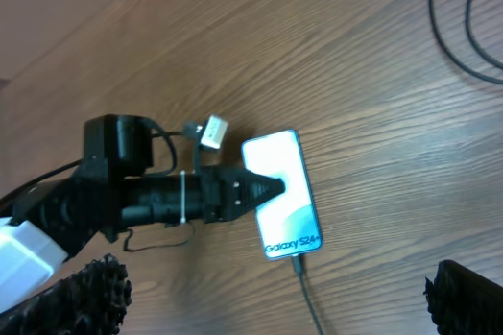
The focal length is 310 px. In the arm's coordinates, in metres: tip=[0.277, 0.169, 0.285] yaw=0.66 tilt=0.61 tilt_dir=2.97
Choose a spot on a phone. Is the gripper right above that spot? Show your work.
Phone: at (286, 218)
Spot straight below the gripper: (395, 193)
Error right in the picture ≈ -0.133 m
Error up in the picture ≈ -0.038 m
Picture right, in the arm's axes = (cos(yaw), sin(yaw)) = (cos(0.66), sin(0.66)) = (0.790, 0.613)
Picture up, in the arm's axes = (-sin(yaw), cos(yaw)) = (-0.613, 0.790)
Move = error right * picture right + error up * picture up = -0.133 * (0.790, 0.613) + (-0.038) * (-0.613, 0.790) = (-0.082, -0.112) m
New position = tip + move = (0.277, 0.169) + (-0.082, -0.112) = (0.195, 0.057) m
Length of the move = sqrt((-0.082)^2 + (-0.112)^2) = 0.139 m
Lined up (within 0.02 m)? 0.139 >= 0.02, so no
